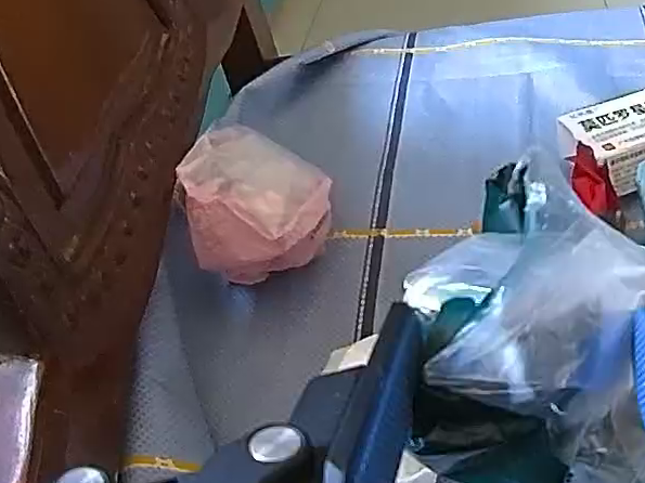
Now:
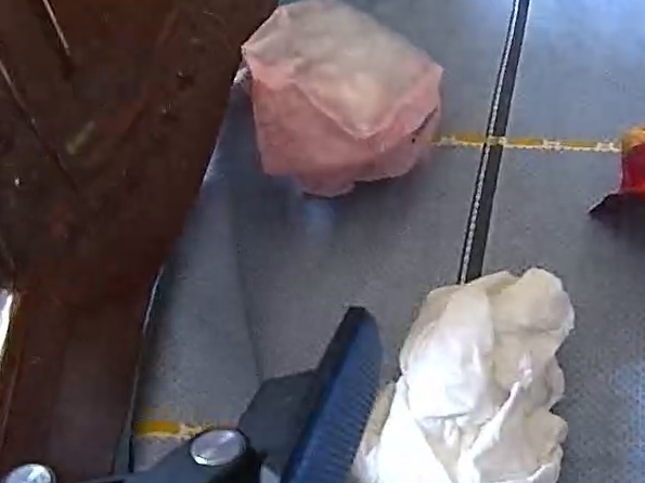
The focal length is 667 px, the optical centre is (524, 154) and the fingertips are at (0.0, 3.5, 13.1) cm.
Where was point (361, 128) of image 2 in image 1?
[272, 231]
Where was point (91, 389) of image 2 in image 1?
[89, 439]
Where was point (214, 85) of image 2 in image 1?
[157, 203]
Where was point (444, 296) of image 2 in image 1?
[341, 353]
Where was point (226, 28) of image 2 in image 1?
[162, 157]
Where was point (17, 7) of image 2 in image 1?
[21, 156]
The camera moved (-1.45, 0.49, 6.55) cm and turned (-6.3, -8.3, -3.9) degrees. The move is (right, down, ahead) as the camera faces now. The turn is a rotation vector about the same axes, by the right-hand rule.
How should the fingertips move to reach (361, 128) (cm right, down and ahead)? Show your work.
Same point in image 1: (272, 231)
Lens distortion: too large to triangulate
Estimated depth ≈ 20.0 cm
Right of the camera = (x - centre x) × depth / focal length = (361 - 524) × 20.0 / 667 = -4.9 cm
Down from the camera = (y - centre y) × depth / focal length = (128 - 154) × 20.0 / 667 = -0.8 cm
From the fingertips = (right, down, depth) - fingertips = (-4.9, -0.8, 20.0) - (0.0, 3.5, 13.1) = (-4.9, -4.3, 6.9) cm
If I closed now, would that point be between the fingertips? no
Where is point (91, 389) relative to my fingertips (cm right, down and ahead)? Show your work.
Same point in image 1: (89, 439)
Lens distortion: too large to triangulate
Estimated depth ≈ 12.1 cm
Right of the camera ≈ -9.8 cm
Down from the camera ≈ 5.3 cm
From the fingertips = (right, down, depth) - fingertips = (-9.8, 5.3, 12.1) - (0.0, 3.5, 13.1) = (-9.8, 1.8, -1.0) cm
If I closed now, would that point be between the fingertips? no
